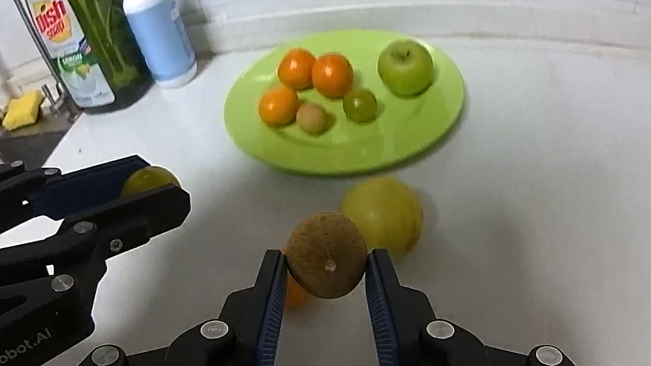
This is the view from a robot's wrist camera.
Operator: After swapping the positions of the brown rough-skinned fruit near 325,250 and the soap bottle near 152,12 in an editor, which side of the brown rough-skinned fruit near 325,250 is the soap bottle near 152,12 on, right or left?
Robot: right
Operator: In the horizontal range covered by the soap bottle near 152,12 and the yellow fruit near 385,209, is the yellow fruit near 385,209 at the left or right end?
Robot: right
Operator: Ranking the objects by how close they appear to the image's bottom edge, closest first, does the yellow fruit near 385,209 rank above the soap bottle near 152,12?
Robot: yes
